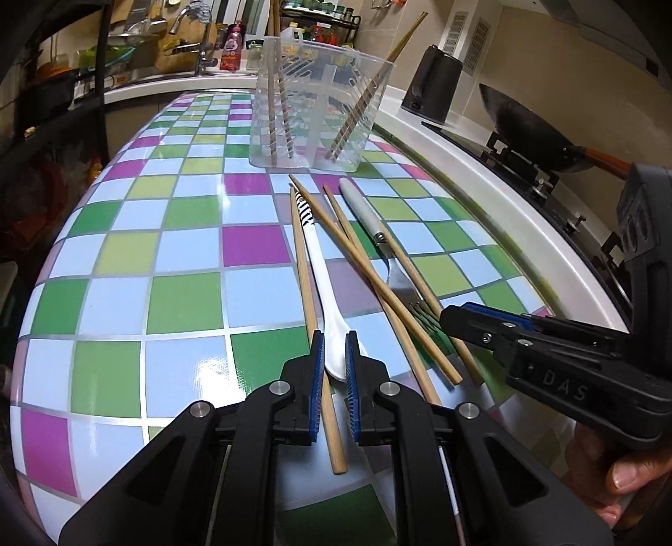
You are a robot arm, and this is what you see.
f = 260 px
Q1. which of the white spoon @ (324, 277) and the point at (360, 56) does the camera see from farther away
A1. point at (360, 56)

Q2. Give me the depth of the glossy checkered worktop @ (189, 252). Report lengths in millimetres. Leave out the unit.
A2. 163

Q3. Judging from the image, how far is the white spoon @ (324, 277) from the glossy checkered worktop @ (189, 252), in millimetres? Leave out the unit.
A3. 99

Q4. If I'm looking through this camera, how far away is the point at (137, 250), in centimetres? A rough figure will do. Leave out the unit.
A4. 15

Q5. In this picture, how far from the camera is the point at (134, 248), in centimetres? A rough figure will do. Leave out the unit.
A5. 15

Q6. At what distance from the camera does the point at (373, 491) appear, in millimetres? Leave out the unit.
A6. 90

